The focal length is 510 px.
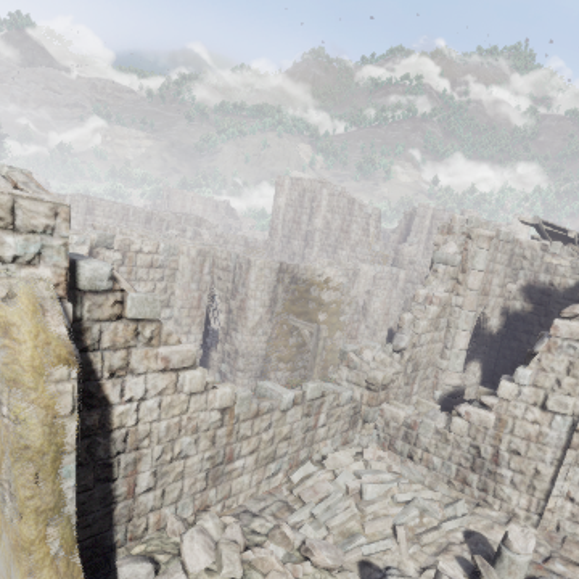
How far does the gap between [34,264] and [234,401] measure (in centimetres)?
451

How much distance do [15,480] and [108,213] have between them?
3927 centimetres

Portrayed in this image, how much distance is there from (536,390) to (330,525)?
18.2 feet

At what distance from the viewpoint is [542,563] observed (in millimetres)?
9375

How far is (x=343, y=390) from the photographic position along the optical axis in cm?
1272

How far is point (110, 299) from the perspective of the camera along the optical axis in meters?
7.18

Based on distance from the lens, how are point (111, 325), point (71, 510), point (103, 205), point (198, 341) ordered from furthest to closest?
1. point (103, 205)
2. point (198, 341)
3. point (111, 325)
4. point (71, 510)

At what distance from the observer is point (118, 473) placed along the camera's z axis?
7737mm

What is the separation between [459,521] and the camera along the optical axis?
1020 cm

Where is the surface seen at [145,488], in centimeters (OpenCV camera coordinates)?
(-233, 326, 821)

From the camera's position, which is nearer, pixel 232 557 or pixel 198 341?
pixel 232 557

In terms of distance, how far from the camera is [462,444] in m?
12.0

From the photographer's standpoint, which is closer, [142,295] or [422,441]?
[142,295]

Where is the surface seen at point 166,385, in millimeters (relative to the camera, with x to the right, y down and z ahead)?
(-1924, 1558, 8197)

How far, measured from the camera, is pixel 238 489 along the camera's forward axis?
10166 mm

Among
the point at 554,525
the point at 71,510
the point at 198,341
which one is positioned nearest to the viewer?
the point at 71,510

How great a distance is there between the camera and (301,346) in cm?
2567

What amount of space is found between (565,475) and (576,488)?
437 millimetres

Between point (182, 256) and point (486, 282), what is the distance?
11216 mm

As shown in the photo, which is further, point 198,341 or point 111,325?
point 198,341

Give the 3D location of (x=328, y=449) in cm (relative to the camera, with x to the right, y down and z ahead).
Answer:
(100, 405, 1244)

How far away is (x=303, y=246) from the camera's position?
48.1m

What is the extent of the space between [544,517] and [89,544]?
30.7 ft
